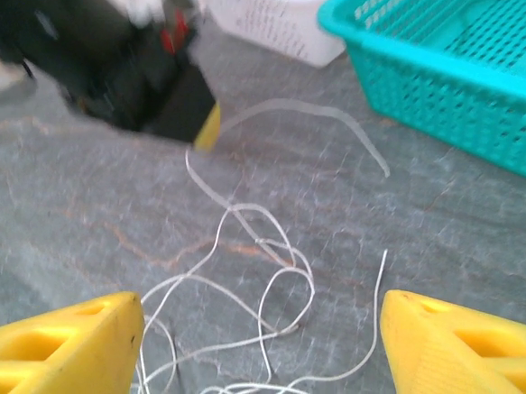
Relative to the jaws and in their own frame, the teal basket located at 443,37 is 199 millimeters right, 41 millimeters up and 338 millimeters forward.
